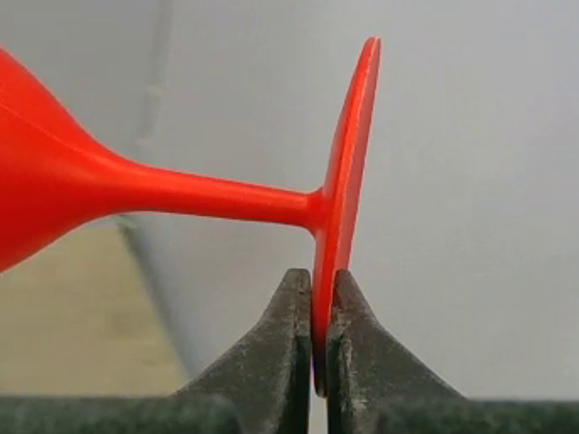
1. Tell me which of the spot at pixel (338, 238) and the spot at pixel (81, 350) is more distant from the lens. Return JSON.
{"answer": "spot at pixel (81, 350)"}
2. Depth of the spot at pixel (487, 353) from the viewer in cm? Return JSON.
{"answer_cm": 37.1}
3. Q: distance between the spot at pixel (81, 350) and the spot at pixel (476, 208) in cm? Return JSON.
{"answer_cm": 48.5}
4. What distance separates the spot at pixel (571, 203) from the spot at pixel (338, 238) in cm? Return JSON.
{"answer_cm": 22.1}
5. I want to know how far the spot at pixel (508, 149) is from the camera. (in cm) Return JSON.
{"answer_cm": 34.0}
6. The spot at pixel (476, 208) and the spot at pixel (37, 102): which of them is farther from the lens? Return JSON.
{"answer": "spot at pixel (476, 208)"}
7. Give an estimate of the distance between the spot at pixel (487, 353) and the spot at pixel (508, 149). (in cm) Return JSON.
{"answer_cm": 11.7}
